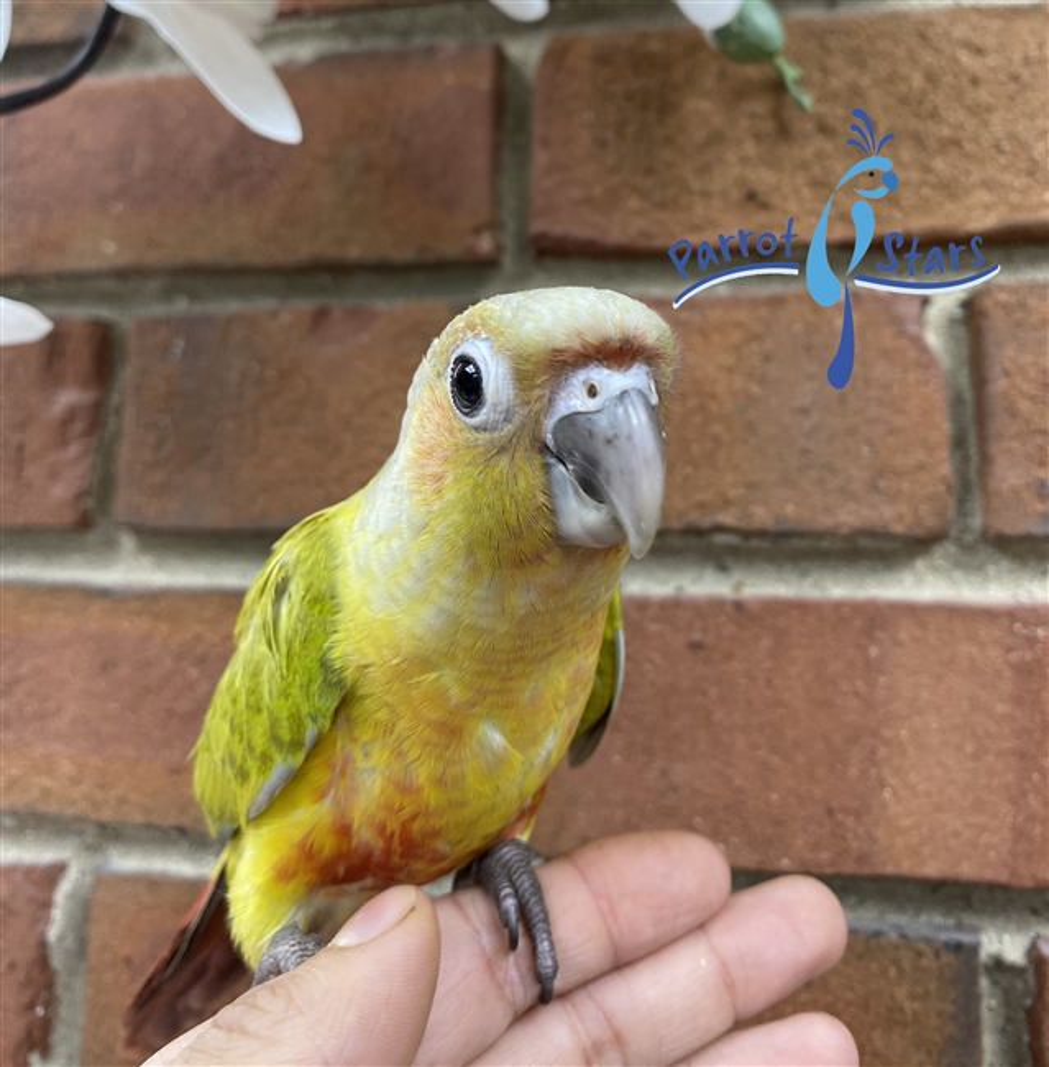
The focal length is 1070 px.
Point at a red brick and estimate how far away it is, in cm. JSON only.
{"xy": [713, 414], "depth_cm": 24.0}
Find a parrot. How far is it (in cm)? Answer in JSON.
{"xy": [434, 642], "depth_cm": 19.7}
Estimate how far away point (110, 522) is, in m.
0.258
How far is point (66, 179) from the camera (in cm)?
25.8
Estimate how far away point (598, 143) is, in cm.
23.8
